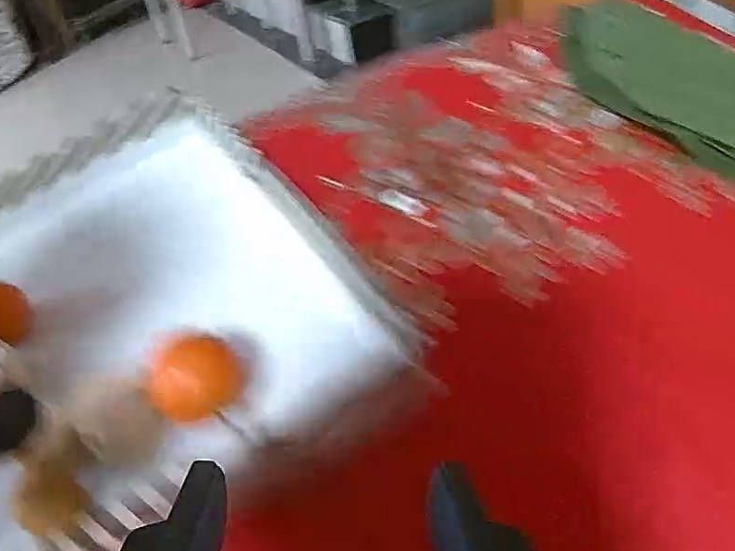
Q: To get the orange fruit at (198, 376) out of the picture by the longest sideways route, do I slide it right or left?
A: Right
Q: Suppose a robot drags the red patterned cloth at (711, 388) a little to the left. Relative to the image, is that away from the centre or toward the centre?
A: Toward the centre
